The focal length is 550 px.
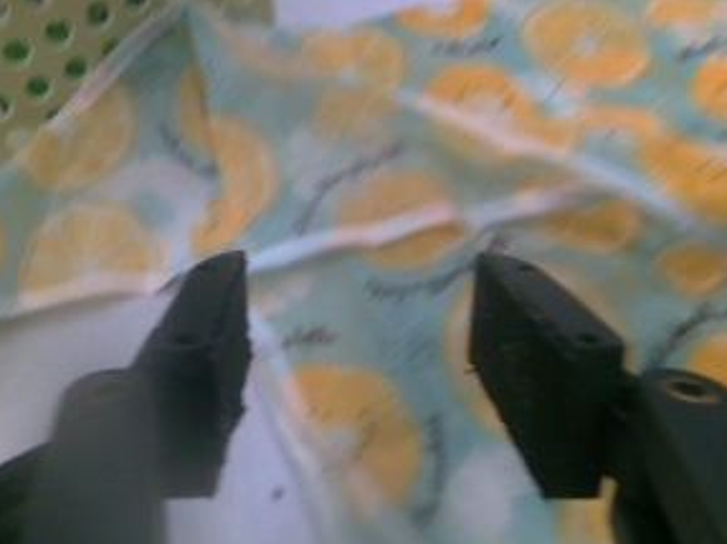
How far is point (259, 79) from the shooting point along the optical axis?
0.700ft

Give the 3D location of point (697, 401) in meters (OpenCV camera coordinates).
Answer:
(0.037, 0.014, 0.066)

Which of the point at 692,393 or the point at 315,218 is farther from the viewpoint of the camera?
the point at 315,218

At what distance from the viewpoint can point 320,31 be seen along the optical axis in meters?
0.247

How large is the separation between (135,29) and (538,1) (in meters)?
0.184

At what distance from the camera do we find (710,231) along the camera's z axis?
19.1 cm

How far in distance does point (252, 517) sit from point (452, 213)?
0.116m

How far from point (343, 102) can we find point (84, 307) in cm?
12.3

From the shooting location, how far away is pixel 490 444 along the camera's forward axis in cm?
15.6

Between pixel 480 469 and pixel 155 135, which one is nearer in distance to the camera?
pixel 480 469

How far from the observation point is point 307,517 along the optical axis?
0.476 ft

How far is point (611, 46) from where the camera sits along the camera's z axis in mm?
246

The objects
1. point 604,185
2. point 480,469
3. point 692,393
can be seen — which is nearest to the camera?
point 692,393

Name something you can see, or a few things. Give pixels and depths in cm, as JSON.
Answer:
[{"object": "orange-print cloth bag", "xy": [599, 110], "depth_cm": 22.6}]

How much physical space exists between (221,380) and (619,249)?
0.157 metres

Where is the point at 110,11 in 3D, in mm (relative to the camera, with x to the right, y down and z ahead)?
(-88, -91, 182)

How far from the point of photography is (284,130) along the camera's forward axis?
0.208m

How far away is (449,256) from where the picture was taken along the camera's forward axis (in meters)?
0.186
